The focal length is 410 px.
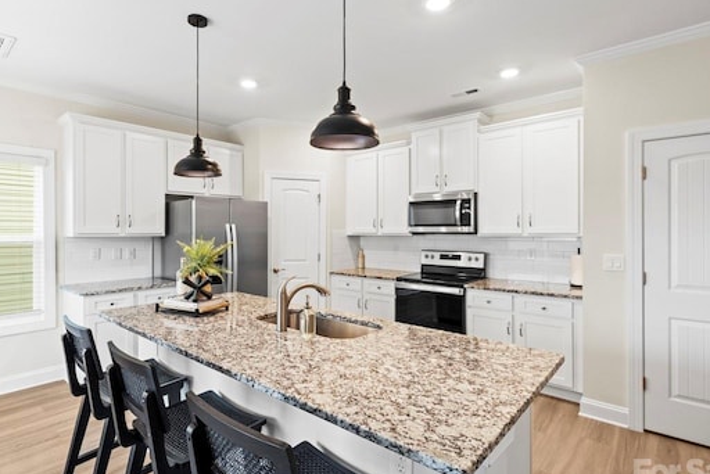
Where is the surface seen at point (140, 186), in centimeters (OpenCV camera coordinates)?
(-211, -50, 396)

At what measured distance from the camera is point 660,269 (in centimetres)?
288

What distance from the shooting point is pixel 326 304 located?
16.3ft

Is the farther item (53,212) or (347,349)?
(53,212)

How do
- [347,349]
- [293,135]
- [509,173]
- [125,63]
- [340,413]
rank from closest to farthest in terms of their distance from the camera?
[340,413] < [347,349] < [125,63] < [509,173] < [293,135]

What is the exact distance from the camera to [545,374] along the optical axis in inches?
57.3

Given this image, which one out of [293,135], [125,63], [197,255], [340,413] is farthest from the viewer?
[293,135]

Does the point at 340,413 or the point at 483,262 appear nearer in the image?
the point at 340,413

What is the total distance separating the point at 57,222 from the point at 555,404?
461cm

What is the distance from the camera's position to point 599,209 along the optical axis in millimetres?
3104

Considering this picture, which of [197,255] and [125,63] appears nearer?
[197,255]

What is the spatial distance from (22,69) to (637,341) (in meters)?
5.03

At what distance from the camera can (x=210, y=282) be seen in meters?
2.40

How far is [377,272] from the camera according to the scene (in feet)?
16.5

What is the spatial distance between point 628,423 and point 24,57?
16.7 feet

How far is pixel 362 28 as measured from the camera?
2655 mm

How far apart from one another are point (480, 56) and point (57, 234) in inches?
154

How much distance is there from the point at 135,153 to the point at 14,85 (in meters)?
1.05

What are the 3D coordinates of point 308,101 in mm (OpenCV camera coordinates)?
(-470, -1335, 4100)

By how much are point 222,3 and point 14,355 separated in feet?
11.2

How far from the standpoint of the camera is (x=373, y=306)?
181 inches

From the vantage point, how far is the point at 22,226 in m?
3.53

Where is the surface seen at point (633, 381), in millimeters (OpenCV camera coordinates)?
(1920, 1008, 2967)
